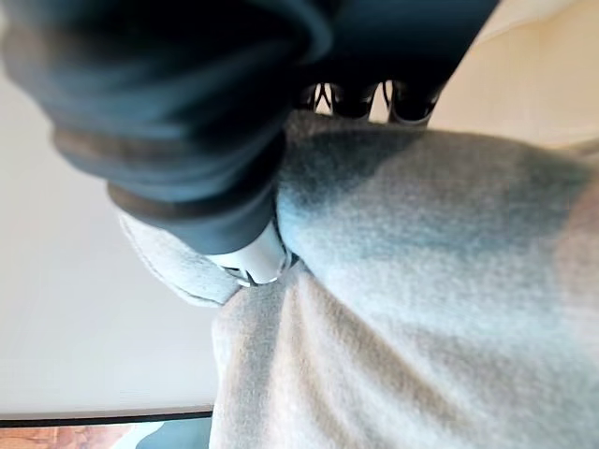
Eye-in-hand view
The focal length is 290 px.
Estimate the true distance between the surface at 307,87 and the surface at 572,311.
Roughly 0.088 meters

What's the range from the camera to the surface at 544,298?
Roughly 0.074 meters

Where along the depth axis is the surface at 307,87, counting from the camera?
Roughly 0.077 meters

